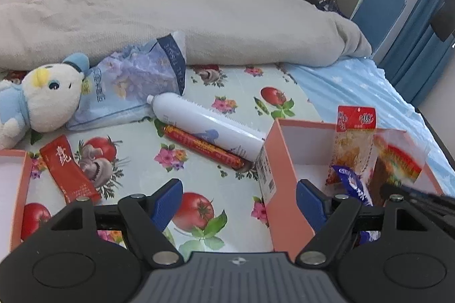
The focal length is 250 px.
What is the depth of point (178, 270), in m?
0.054
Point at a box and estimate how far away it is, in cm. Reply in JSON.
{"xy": [286, 210], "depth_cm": 32.3}
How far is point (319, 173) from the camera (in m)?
0.476
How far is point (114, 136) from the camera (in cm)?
40.8
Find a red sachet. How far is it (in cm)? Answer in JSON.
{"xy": [69, 173], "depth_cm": 32.0}
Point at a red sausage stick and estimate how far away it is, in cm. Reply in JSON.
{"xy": [204, 149], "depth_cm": 43.1}
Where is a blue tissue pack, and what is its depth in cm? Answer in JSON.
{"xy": [134, 83], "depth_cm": 43.9}
